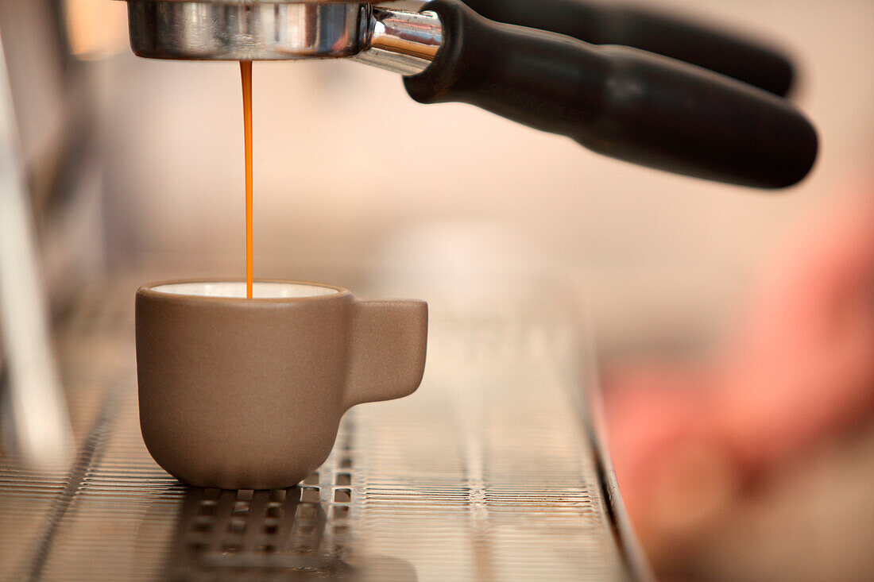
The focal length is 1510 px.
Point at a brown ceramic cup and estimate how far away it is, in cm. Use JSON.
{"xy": [264, 375], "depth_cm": 41.9}
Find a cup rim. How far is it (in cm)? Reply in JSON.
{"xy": [237, 300], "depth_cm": 41.5}
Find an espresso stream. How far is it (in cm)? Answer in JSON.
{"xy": [248, 162], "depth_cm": 44.1}
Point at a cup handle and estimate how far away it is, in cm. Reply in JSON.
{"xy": [385, 349], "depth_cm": 45.1}
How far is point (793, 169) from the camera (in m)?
0.433
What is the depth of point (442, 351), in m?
0.605
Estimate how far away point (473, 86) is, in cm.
40.7
